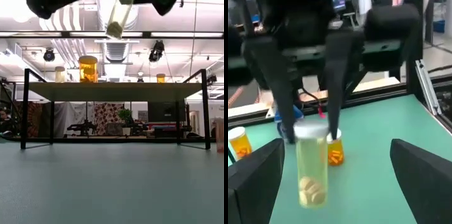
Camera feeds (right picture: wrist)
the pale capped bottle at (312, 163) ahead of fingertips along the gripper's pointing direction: 0.02 meters
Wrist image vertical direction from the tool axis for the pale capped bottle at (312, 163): down
